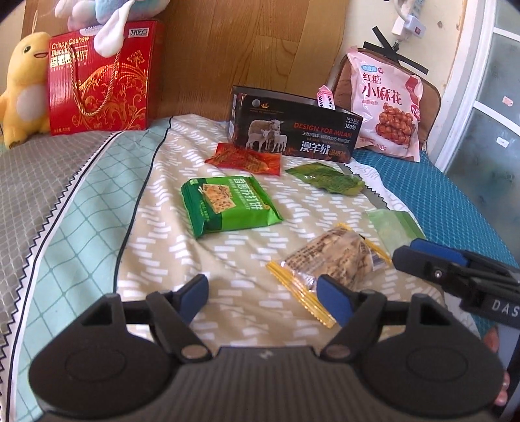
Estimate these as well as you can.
To lose sight of the red gift box located at column 100, row 78 as quickly as possible by panning, which way should the camera go, left or right?
Right
If the image were cropped to keep only x >= width / 2, would the part of the large pink snack bag located at column 387, row 104 be cut out?
No
Suppose the dark green packet located at column 327, row 178 is rotated so it points at the red packet located at column 245, row 158. Does it then point left or right in the camera's view?
Left
Which half of the picture would contain the part of the large pink snack bag located at column 387, row 104, left or right, after a flip that keeps the top and bottom edges where they are?
Left
